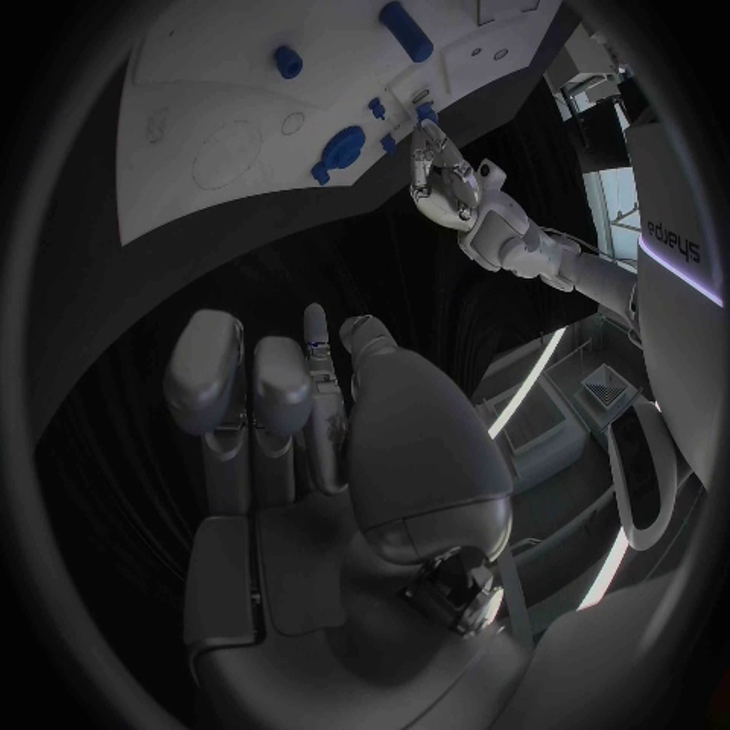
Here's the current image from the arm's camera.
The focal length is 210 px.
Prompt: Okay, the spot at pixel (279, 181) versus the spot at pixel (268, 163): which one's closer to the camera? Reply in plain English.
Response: Looking at the spot at pixel (279, 181) and the spot at pixel (268, 163), what sits nearer the lens is the spot at pixel (268, 163).

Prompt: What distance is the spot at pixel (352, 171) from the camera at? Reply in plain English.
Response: The spot at pixel (352, 171) sits 295 millimeters from the camera.

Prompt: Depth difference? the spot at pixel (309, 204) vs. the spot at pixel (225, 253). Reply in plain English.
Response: The spot at pixel (309, 204) is farther from the camera than the spot at pixel (225, 253) by 68 millimeters.

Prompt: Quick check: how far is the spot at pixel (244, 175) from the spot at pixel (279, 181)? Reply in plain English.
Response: In the real scene, the spot at pixel (244, 175) and the spot at pixel (279, 181) are separated by 61 millimeters, point to point.

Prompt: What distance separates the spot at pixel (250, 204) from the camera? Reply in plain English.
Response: The z-distance from the camera to the spot at pixel (250, 204) is 200 millimeters.

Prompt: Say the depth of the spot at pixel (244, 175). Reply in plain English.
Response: The spot at pixel (244, 175) appears at a camera distance of 143 millimeters.

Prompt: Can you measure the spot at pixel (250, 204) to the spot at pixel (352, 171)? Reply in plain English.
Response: The estimated distance from the spot at pixel (352, 171) to the spot at pixel (250, 204) is 191 millimeters.

